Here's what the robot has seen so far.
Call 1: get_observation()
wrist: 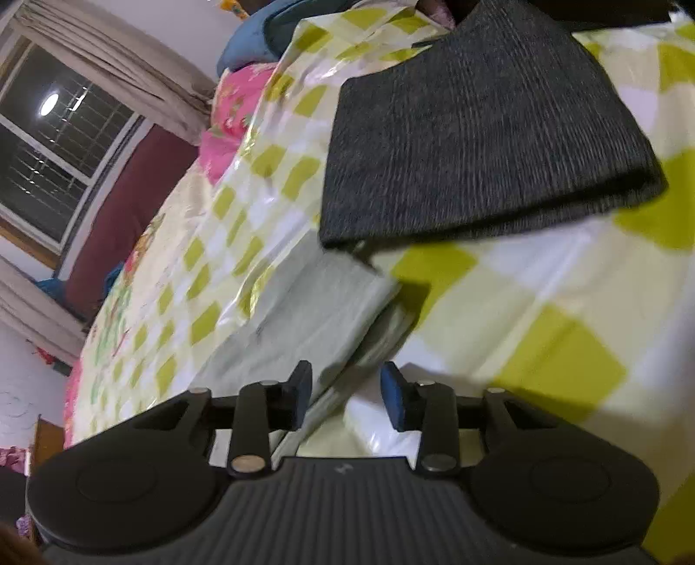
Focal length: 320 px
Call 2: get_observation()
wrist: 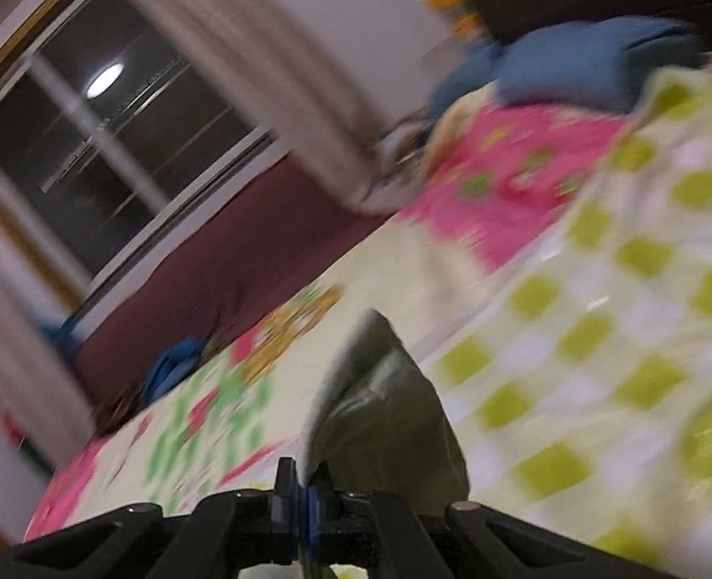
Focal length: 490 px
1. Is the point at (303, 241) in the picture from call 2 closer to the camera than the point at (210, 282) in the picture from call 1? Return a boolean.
false
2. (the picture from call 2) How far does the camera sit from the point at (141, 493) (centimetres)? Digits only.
81.4
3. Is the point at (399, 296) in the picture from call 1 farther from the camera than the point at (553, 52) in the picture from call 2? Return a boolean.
false
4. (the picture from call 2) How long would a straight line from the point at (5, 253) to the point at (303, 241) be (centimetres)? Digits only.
164.3
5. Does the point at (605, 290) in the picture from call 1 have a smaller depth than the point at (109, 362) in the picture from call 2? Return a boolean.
true
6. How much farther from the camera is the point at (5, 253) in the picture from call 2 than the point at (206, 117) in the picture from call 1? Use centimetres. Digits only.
43.0
